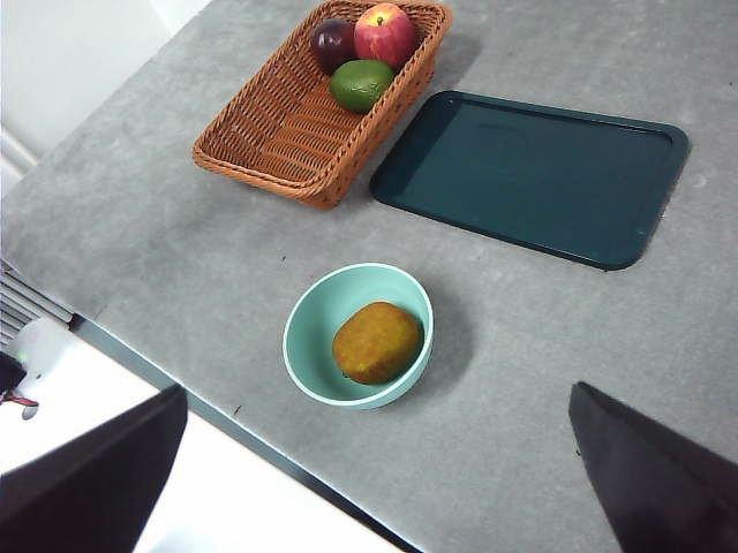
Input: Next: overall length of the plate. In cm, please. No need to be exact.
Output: 27 cm.
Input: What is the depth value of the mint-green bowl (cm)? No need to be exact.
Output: 43 cm.
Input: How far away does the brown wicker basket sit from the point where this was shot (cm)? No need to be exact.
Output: 62 cm.
